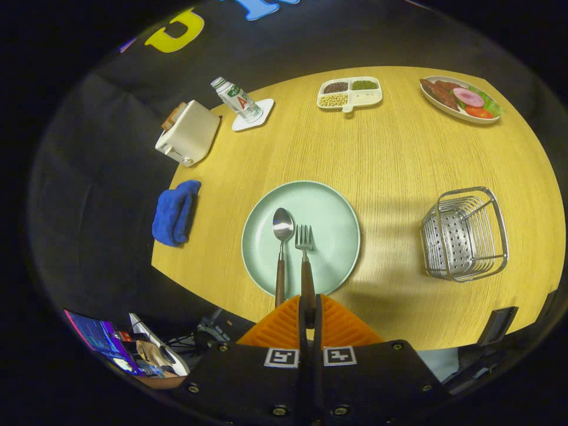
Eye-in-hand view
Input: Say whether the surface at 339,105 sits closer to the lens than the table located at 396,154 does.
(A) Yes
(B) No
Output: (B) No
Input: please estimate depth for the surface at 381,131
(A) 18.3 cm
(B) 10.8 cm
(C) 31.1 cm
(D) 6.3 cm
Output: (C) 31.1 cm
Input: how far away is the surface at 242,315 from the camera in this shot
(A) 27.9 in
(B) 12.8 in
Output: (B) 12.8 in
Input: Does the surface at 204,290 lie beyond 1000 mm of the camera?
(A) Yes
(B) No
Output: (B) No
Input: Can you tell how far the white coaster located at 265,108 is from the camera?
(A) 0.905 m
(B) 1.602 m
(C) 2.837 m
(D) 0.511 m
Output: (D) 0.511 m
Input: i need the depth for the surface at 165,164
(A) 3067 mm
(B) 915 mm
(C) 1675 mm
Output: (B) 915 mm
